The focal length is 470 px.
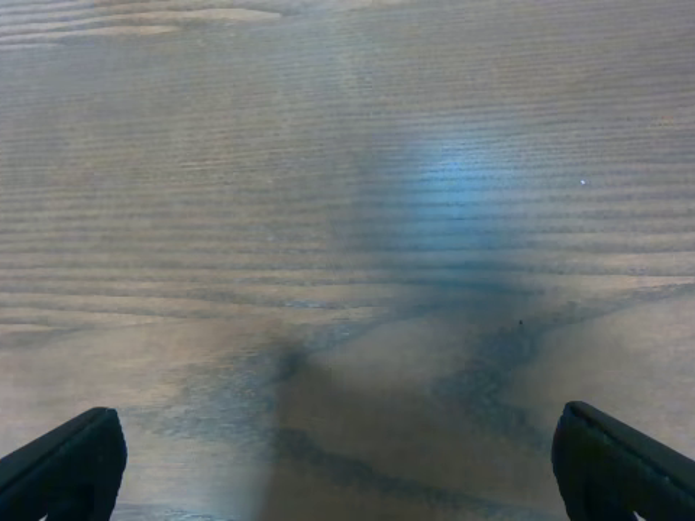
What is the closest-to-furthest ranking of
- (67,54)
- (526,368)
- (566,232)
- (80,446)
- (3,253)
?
1. (80,446)
2. (526,368)
3. (566,232)
4. (3,253)
5. (67,54)

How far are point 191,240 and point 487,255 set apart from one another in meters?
0.13

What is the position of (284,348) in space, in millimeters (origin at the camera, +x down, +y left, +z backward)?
(35, 25, -187)

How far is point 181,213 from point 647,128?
0.22 metres

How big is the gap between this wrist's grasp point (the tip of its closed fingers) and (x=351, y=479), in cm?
8.2

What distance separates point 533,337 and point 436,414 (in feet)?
0.15

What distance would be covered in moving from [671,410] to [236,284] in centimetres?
16.9

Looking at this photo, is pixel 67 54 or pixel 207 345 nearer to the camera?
pixel 207 345

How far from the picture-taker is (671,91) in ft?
0.73

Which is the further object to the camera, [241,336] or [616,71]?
[616,71]

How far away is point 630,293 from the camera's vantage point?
18.4cm

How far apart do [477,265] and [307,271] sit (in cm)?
7.0

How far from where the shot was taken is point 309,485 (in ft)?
0.54

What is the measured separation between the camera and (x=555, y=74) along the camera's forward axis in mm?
234

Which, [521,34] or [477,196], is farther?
[521,34]

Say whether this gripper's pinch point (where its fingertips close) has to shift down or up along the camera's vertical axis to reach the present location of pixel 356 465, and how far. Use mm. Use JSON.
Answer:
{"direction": "down", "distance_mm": 39}

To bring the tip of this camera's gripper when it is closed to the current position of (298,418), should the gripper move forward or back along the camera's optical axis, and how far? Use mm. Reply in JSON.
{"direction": "forward", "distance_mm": 80}

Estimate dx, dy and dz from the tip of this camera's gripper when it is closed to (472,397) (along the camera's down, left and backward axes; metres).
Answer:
(0.016, -0.050, -0.078)

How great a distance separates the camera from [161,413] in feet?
0.59

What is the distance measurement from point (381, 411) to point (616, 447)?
105 millimetres

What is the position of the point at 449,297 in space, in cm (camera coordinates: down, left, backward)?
(1.5, -4.1, -19.0)

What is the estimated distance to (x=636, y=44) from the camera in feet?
0.78

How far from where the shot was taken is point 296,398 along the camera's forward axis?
7.02 inches

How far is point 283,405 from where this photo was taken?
178 mm

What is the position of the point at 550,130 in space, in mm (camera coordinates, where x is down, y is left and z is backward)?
(-60, -94, -220)

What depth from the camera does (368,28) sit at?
10.24 inches

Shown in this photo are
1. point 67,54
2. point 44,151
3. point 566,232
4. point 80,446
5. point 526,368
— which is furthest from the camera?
point 67,54
